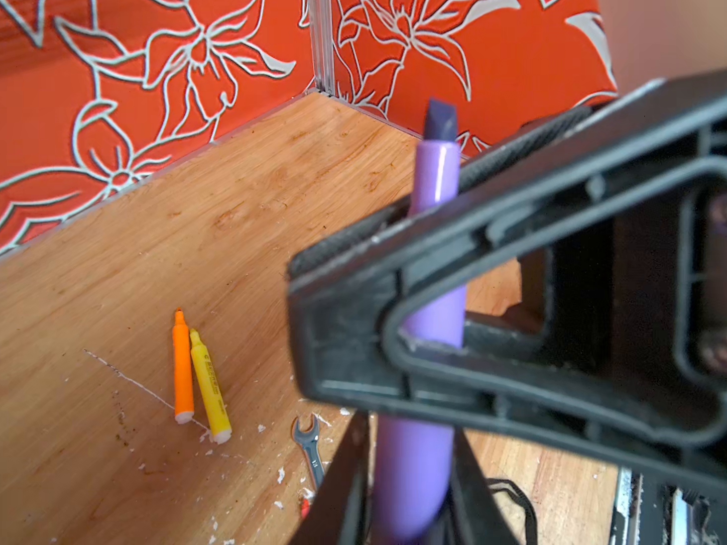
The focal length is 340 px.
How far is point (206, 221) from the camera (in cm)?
48.6
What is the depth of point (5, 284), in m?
0.396
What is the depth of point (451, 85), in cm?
66.1
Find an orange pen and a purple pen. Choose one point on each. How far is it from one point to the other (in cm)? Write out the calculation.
Orange pen: at (181, 366), depth ≈ 34.3 cm
Purple pen: at (434, 175), depth ≈ 5.5 cm
Difference in the image plane ≈ 26.4 cm
Depth difference = 34.3 - 5.5 = 28.8 cm
Total distance = sqrt(difference in the image plane^2 + depth difference^2) = sqrt(26.4^2 + 28.8^2) = 39.1 cm
